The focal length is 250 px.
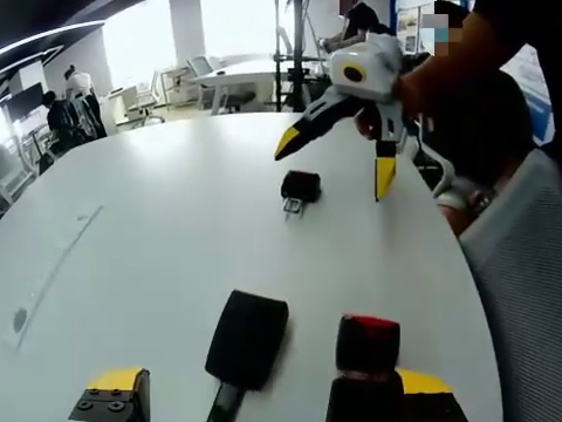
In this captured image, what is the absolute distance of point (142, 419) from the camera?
0.055 m

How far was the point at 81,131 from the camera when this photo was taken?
1.849 meters

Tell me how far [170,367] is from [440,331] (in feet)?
0.822

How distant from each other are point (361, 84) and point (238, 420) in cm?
34.7

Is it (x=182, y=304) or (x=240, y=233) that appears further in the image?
(x=240, y=233)

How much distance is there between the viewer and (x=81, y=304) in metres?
0.203

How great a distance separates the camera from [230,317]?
6.78 inches

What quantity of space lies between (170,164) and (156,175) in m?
0.039

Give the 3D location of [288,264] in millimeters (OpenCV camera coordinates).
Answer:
(8, 54, 249)

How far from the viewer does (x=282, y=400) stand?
0.474ft

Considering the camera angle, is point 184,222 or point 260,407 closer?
point 260,407

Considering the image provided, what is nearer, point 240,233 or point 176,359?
point 176,359

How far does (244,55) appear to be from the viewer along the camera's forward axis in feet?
11.907

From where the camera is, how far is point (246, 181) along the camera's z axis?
14.79 inches

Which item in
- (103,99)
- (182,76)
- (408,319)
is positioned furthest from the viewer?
(182,76)

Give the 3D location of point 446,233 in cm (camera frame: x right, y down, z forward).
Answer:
(22.7, 2.1, 28.4)

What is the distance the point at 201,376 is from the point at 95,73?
543.8cm

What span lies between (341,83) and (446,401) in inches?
12.32

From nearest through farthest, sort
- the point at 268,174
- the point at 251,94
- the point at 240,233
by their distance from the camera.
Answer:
the point at 240,233, the point at 268,174, the point at 251,94

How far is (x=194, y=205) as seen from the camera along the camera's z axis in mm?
331

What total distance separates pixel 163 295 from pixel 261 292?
0.331ft

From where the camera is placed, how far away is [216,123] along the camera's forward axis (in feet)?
2.028

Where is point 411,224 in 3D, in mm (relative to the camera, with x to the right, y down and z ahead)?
(174, 12, 298)
